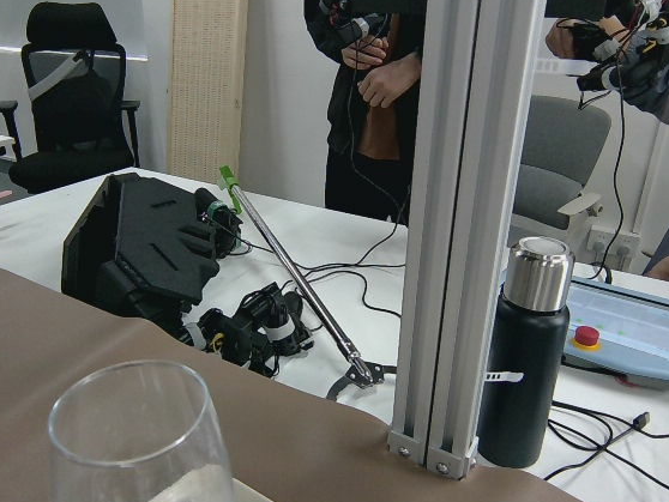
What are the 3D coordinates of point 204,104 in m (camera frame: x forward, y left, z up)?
(2.554, 0.604, 0.679)

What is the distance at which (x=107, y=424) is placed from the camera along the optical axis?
238 mm

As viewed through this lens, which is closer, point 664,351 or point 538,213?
point 664,351

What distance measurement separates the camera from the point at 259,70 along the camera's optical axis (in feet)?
8.554

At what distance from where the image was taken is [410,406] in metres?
0.438

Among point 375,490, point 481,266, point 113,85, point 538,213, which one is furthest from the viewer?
point 113,85

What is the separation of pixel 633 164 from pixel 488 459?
1806 mm

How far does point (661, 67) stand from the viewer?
3.230 feet

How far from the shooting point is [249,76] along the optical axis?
2640 millimetres

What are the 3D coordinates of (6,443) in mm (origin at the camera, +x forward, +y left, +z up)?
(465, 281, -165)

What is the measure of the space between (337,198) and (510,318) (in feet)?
3.125

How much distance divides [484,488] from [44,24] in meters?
3.035

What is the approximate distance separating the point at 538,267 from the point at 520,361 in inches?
3.74

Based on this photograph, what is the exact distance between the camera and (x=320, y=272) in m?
1.001

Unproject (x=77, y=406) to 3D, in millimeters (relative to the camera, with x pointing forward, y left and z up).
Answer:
(229, 108, -65)

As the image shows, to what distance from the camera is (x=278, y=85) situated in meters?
2.590

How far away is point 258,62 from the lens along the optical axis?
2598mm

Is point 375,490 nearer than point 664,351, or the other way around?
point 375,490

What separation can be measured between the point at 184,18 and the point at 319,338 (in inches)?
85.09

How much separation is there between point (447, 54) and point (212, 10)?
238.5cm

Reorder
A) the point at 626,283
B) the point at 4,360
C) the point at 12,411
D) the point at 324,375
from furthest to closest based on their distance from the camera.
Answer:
1. the point at 626,283
2. the point at 324,375
3. the point at 4,360
4. the point at 12,411

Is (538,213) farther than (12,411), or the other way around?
(538,213)

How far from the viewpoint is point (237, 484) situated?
42.1cm
